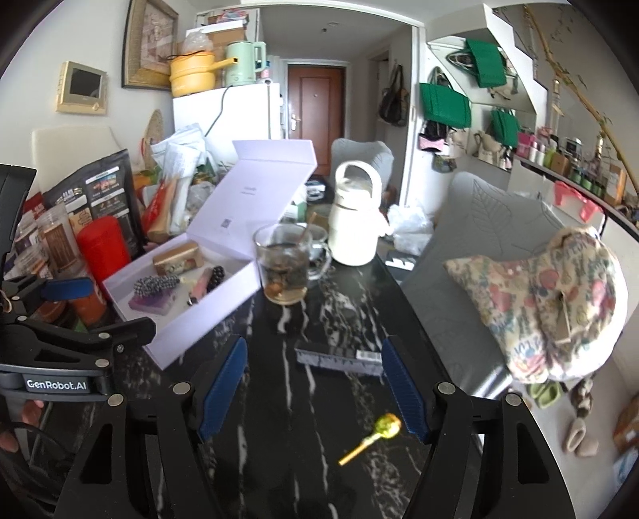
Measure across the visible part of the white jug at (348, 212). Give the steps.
Real size: about 9.5 cm
Edge pixels: (330, 212), (381, 213)
Apparent size = sqrt((381 - 330)^2 + (213 - 212)^2) = 51 px
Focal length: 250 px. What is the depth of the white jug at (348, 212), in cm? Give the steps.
Depth = focal length * real size / apparent size = 250 * 9.5 / 51 = 46.6 cm
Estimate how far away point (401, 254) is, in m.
1.792
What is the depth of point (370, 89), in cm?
246.7
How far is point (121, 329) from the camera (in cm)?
10.8
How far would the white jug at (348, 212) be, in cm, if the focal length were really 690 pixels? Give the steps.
Depth = focal length * real size / apparent size = 690 * 9.5 / 51 = 128.5 cm
